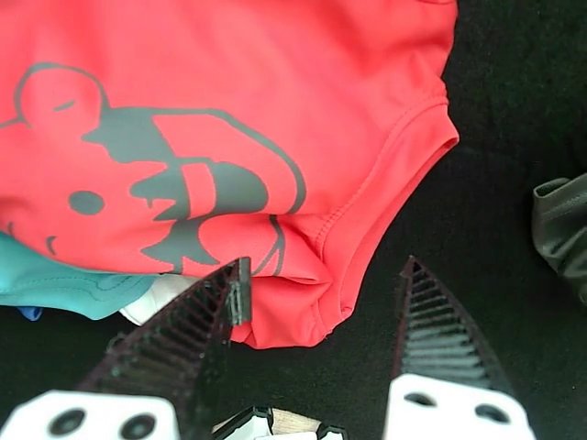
What's the z-distance of the red shirt at pixel (229, 91) from the camera (cm)? 16.0
From where this photo was taken, how far away is the teal cloth at pixel (55, 284) (cm)? 22.2
What depth would a depth sensor at the camera report for the spot at pixel (444, 214) (cm)? 26.6
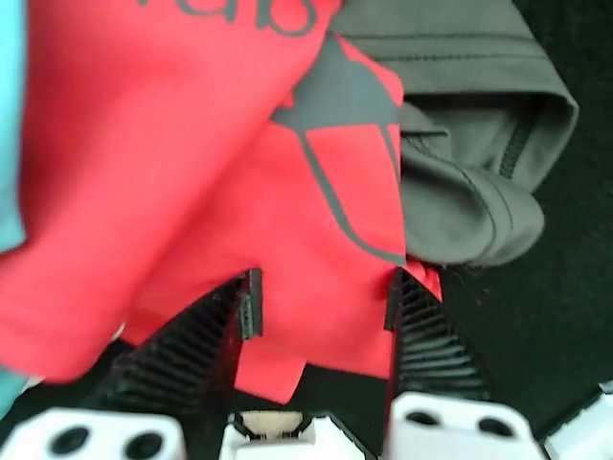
What's the z-distance of the spot at pixel (276, 222) from the camera (cm)? 14.1
From where this photo was taken, how far away is the spot at pixel (66, 180) (cm)? 11.0
What depth would a depth sensor at the camera report for the grey shirt at pixel (469, 125) (cm)? 16.6
